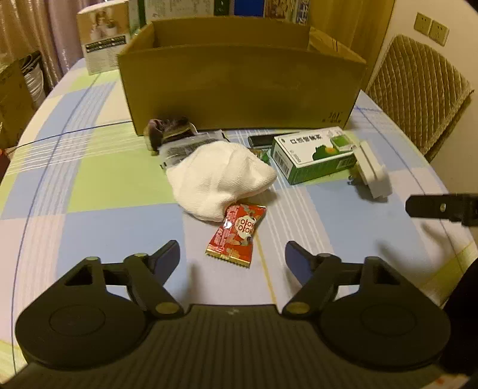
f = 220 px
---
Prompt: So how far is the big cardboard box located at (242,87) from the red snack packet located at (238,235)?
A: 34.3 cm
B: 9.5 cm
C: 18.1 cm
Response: C

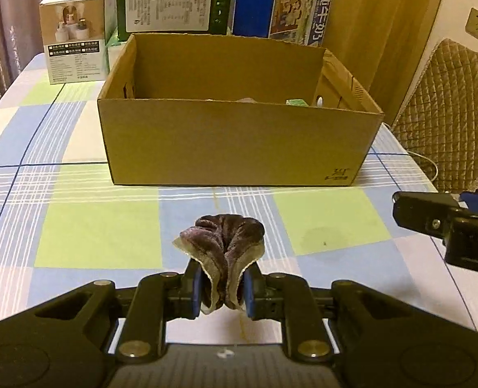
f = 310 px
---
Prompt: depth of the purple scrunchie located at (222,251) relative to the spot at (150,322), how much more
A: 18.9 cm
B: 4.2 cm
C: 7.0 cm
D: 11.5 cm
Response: C

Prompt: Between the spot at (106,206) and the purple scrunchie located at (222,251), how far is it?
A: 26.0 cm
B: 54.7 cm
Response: A

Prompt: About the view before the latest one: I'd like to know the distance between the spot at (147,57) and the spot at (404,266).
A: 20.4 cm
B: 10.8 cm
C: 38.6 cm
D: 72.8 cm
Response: C

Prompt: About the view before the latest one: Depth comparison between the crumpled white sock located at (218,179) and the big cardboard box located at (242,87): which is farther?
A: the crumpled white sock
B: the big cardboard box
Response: B

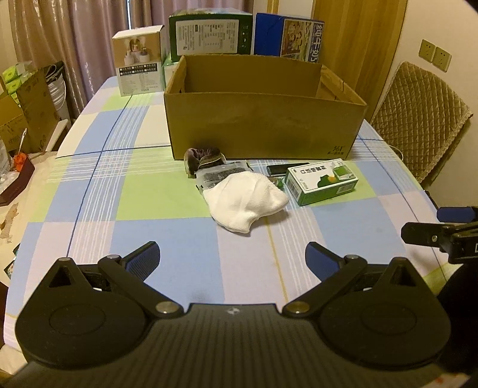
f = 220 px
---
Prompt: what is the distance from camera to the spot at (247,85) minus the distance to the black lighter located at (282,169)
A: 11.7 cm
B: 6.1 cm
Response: A

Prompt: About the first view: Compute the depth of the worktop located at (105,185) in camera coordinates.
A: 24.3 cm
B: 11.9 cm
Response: A

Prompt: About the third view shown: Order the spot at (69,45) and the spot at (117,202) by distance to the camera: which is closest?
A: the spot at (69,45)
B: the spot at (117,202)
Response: B

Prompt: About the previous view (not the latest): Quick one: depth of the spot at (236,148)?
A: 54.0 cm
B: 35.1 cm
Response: B

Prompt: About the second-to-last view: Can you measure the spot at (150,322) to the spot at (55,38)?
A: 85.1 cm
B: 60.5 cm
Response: B

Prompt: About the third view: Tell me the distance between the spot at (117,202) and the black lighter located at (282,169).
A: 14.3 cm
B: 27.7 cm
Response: B

